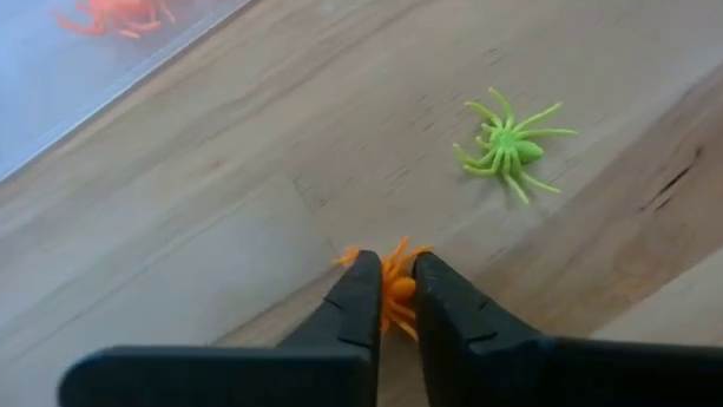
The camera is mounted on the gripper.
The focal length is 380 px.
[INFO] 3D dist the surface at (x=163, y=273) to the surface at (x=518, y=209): 11 cm
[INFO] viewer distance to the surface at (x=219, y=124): 12 cm
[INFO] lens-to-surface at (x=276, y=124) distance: 12 cm
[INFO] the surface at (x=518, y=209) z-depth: 11 cm
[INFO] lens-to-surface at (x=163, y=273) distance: 12 cm
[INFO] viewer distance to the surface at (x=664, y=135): 11 cm
